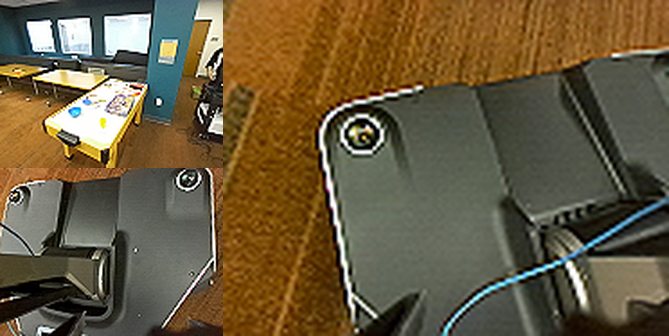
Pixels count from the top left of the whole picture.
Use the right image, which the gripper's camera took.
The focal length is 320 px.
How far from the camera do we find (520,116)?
0.517m

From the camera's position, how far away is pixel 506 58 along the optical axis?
797mm

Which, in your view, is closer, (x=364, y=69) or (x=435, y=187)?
(x=435, y=187)

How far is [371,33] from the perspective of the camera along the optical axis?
2.483 ft

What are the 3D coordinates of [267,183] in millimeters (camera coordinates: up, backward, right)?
(-32, -682, -357)

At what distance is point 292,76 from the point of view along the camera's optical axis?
0.721 meters

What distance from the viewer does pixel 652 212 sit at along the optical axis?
35.3cm

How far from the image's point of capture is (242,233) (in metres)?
0.660

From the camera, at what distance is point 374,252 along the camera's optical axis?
404 millimetres

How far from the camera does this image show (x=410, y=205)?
0.422 meters

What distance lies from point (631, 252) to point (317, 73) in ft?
2.250

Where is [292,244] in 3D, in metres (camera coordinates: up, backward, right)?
(-0.154, -0.677, -0.306)

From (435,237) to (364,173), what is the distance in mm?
124

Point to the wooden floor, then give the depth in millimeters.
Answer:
(253, 133), 694 millimeters

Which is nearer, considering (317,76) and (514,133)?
(514,133)

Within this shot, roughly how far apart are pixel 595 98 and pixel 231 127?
694 mm

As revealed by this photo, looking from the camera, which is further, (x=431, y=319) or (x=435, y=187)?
(x=435, y=187)

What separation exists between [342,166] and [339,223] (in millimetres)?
73
